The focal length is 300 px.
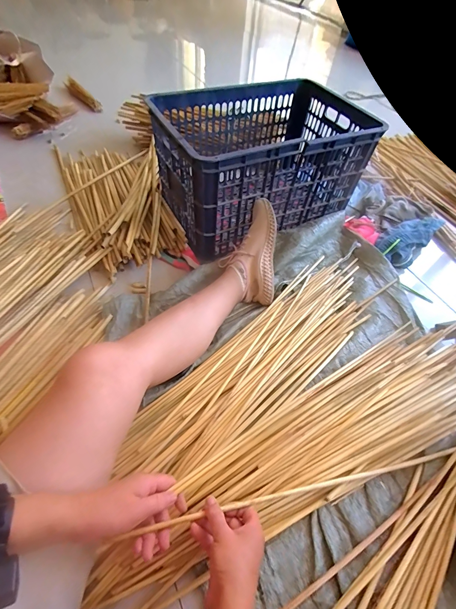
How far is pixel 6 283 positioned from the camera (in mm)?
654

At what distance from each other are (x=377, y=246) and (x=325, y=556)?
0.671 m

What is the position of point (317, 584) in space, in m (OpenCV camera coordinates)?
(0.124, 0.390, 0.412)

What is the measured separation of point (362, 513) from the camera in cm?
47.1

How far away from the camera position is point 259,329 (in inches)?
24.66

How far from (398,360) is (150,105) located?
2.477ft

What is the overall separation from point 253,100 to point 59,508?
3.182 feet

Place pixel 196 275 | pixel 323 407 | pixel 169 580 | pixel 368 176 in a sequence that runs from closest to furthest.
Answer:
pixel 169 580 → pixel 323 407 → pixel 196 275 → pixel 368 176

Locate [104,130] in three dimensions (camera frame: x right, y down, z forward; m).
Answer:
(-0.525, -0.739, 1.258)

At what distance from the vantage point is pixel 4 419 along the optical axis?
50.0 cm

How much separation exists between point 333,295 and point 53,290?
0.641 m

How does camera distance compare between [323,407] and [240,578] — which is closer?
[240,578]

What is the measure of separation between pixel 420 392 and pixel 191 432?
0.428 meters

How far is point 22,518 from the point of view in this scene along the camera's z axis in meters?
0.304

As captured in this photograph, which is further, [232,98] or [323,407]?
[232,98]

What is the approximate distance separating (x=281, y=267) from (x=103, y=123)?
3.590ft

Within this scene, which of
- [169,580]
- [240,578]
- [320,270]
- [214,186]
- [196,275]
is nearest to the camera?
[240,578]

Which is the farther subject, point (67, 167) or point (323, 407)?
point (67, 167)

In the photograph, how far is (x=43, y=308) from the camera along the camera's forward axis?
64.3cm

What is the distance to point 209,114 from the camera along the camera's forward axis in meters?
0.804

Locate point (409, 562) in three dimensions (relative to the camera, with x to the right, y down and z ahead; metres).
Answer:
(0.263, 0.373, 0.429)

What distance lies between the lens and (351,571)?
0.430 metres

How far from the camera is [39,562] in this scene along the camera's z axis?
326mm
